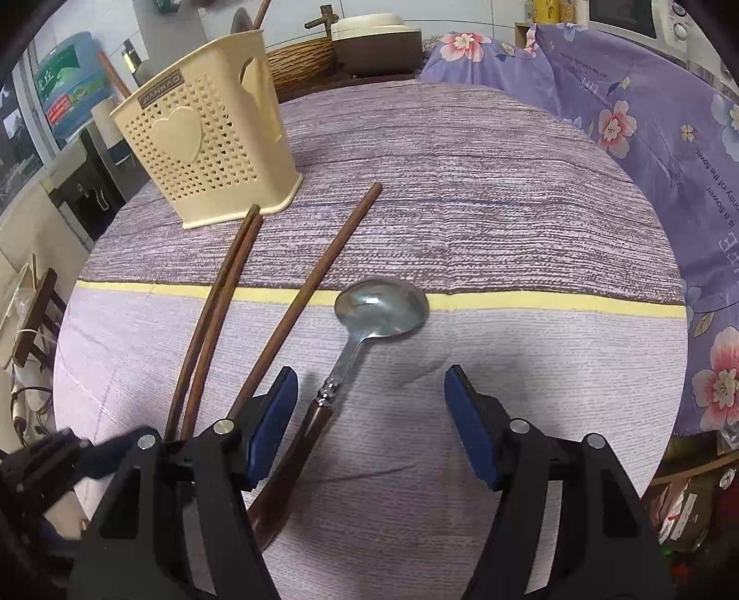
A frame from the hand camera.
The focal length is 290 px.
What's the depth of point [148, 327] in this frame in cm? -> Roughly 17.5 cm.
What's the z-distance of point [482, 87] from the camera in cm? -> Roughly 36.8 cm.
I want to know how far point [576, 137] is from the camera. Measure in cm. -> Roughly 24.7 cm.
For this image, is the camera closer to point [178, 145] or not, when compared with point [225, 203]? -> Yes.
Could you estimate how far point [279, 136] is from the camera in cm? -> Roughly 19.9 cm.
Find the depth of point [322, 97]. Measure in cm. -> Roughly 46.6 cm.
Not the pixel distance, the real one: how far is point [322, 97] from point [279, 136] in cm? -> Roughly 38.3 cm.
